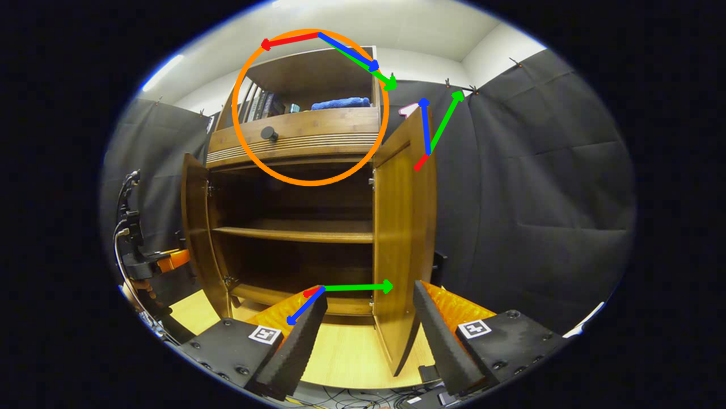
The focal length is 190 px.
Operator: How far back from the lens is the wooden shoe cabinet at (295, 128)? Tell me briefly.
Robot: Roughly 41.8 centimeters.
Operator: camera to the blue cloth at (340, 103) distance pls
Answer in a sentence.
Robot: The camera is 43.9 centimeters from the blue cloth at (340, 103).
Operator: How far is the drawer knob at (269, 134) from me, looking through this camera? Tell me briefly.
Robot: Roughly 38.0 centimeters from the viewpoint.
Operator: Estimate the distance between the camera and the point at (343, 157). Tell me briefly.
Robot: Depth: 43.0 centimeters.
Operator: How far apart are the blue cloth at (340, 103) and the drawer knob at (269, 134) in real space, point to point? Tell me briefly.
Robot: Just about 22.5 centimeters.
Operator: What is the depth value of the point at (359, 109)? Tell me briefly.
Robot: Close to 41.5 centimeters.
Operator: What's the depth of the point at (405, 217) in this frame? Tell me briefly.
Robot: Approximately 21.6 centimeters.
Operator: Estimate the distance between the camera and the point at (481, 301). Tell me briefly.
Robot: Depth: 77.9 centimeters.
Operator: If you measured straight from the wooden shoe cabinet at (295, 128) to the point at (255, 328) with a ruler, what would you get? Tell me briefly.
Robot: Straight line: 49.4 centimeters.
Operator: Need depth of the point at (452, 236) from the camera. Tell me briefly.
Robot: About 98.6 centimeters from the camera.
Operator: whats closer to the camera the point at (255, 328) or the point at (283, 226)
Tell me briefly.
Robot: Looks like the point at (255, 328).
